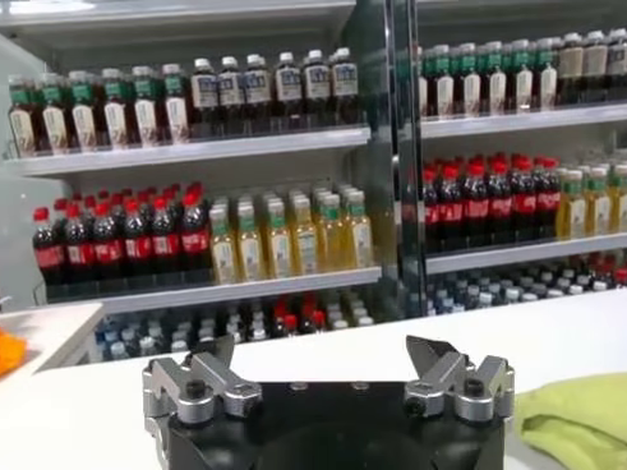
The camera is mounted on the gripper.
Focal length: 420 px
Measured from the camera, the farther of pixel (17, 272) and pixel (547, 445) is pixel (17, 272).
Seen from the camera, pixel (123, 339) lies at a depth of 1.127 m.
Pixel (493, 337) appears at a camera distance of 0.535 m.
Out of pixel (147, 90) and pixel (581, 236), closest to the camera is pixel (147, 90).
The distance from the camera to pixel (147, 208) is 1.040 m.
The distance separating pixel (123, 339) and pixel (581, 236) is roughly 1.316 m.
